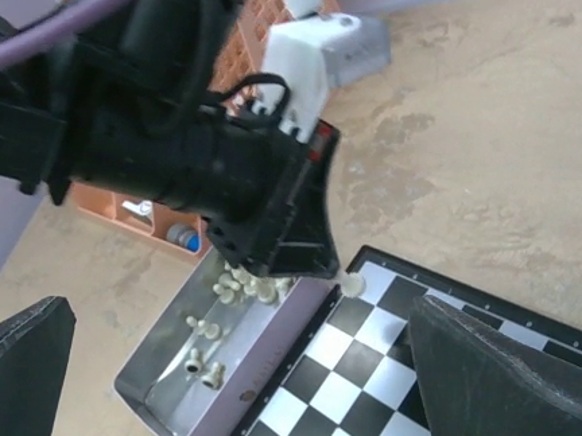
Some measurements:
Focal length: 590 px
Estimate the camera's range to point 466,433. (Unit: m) Its depth is about 0.113 metres.
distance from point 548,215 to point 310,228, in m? Just about 0.212 metres.
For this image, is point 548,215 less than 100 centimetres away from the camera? yes
